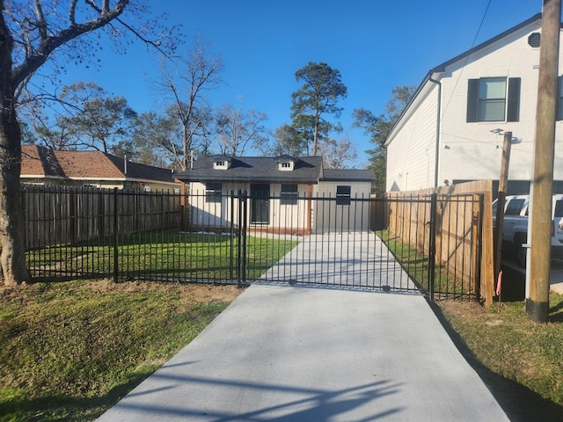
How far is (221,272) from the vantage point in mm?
7395

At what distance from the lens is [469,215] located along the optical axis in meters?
6.68

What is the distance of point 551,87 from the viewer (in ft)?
15.4

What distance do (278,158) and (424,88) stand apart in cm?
755

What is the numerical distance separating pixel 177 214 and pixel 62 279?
33.3 feet

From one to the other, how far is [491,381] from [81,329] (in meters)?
4.59

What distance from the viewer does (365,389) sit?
3.10 metres

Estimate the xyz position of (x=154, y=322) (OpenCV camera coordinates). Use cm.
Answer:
(-167, 146, 468)

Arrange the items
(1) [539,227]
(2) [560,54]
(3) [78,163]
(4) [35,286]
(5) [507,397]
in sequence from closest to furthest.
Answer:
(5) [507,397], (1) [539,227], (4) [35,286], (2) [560,54], (3) [78,163]

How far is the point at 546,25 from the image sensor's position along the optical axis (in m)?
4.77

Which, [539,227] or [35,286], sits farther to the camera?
[35,286]

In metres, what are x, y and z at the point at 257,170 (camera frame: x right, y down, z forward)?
(-1.18, -1.95, 17.33)

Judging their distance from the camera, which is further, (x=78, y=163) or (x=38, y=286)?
(x=78, y=163)

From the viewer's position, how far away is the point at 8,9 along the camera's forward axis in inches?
227

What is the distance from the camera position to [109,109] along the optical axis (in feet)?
90.4

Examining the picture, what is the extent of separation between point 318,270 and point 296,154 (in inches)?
1179

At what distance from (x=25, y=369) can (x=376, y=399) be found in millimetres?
3319

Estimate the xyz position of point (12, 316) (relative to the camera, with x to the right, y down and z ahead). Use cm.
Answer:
(-361, 141, 478)

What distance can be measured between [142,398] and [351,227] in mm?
17861

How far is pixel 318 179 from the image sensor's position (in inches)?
639

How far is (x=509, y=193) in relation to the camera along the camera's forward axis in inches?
451

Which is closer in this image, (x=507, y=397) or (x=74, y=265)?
(x=507, y=397)

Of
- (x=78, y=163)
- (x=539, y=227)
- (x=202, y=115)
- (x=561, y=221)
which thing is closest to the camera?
(x=539, y=227)
